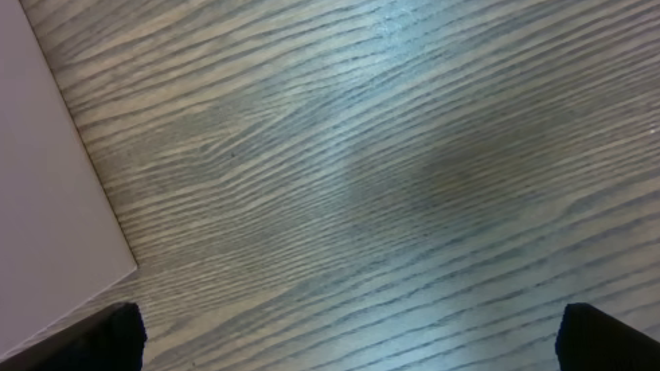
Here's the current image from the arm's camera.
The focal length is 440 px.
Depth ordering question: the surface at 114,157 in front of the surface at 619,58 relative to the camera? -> No.
